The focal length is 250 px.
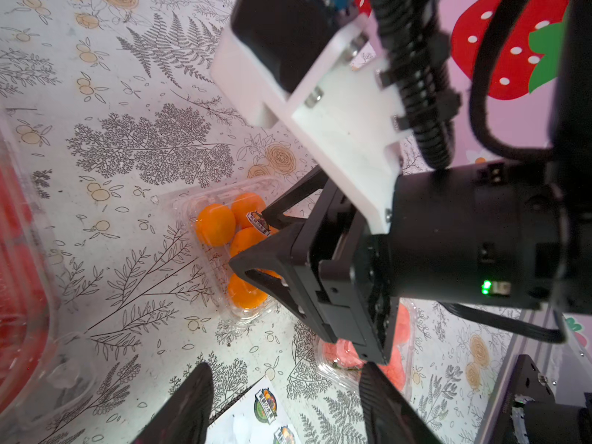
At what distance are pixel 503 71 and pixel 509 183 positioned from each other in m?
0.507

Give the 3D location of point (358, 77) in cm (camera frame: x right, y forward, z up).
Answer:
(1.9, 7.9, 4.2)

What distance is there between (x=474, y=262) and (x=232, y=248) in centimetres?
16.0

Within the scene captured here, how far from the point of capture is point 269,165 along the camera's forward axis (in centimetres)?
27.5

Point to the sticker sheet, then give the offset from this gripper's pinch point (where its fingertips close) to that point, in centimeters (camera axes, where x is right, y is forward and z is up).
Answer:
(251, 419), offset (-3.0, 8.1, -8.0)

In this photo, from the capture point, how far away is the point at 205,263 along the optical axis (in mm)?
202

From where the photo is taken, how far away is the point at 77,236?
0.167m

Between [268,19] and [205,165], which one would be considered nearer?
[268,19]

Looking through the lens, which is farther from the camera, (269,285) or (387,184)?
(269,285)

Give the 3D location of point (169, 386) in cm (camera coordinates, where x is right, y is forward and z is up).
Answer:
(-8.4, 16.0, -10.2)

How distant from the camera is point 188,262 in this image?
0.196 meters

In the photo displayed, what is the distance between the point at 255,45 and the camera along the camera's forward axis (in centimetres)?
7.1

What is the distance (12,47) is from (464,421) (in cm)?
53.4

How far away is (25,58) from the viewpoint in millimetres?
196

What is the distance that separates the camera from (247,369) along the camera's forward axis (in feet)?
0.611

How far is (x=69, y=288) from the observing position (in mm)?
155

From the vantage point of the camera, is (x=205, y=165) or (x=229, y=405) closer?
(x=229, y=405)
